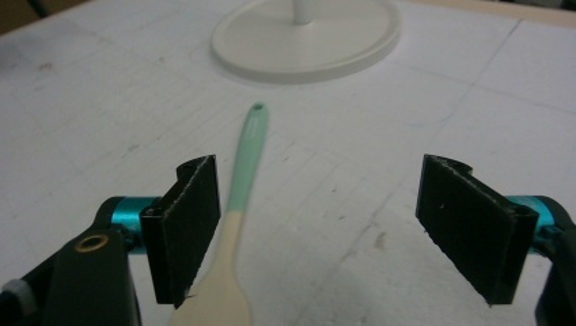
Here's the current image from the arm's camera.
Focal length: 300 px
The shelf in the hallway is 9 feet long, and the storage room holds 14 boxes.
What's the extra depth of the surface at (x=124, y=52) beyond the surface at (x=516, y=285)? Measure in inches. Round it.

11 inches

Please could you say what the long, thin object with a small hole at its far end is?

A spatula

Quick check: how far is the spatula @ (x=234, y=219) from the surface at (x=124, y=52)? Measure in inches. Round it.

12 inches

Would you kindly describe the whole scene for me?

A spatula with a pale green handle and a cream-coloured head lies on a scuffed white surface. Behind it stands a round, off-white base with a post rising from it. Two black gripper fingers with shiny blue parts reach in from the left and right.

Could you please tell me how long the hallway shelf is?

9 feet

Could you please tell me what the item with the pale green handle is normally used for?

Stirring or scraping food

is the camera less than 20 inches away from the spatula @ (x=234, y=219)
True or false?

true

